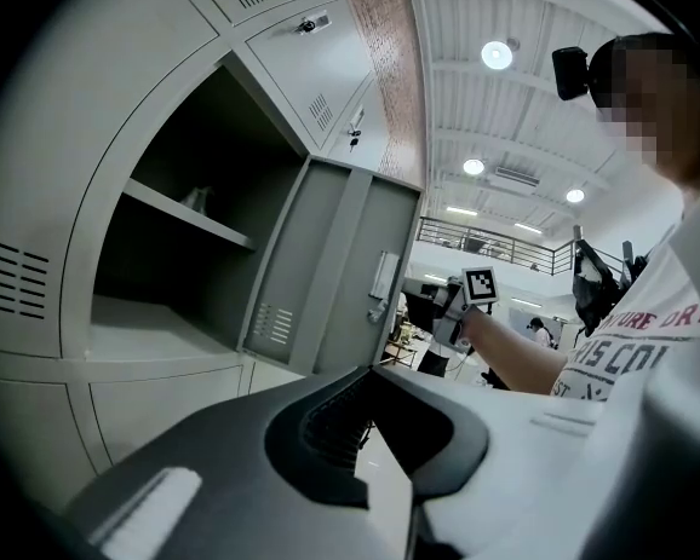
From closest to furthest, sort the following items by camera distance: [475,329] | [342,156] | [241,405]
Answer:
1. [241,405]
2. [475,329]
3. [342,156]

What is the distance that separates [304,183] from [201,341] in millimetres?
371

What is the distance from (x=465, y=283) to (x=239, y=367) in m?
0.44

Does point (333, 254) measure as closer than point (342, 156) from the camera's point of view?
Yes

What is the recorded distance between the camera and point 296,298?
13.02 inches

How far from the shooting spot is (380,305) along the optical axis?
32.3 cm

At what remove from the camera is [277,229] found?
1.092 feet

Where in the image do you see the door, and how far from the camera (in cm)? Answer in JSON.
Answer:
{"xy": [346, 280], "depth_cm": 33.5}

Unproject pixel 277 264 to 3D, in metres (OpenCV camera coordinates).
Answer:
(-0.139, -0.030, 0.341)

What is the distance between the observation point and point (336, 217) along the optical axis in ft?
1.12

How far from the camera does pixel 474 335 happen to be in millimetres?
266

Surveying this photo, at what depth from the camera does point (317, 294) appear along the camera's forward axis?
12.83 inches

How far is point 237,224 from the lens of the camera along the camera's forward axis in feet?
1.24

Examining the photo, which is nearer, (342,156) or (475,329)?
(475,329)

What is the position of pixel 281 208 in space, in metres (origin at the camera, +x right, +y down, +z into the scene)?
(-0.141, -0.146, 0.354)

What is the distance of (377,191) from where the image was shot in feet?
1.15

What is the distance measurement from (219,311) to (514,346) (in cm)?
56.1

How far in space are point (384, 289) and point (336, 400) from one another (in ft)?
0.87
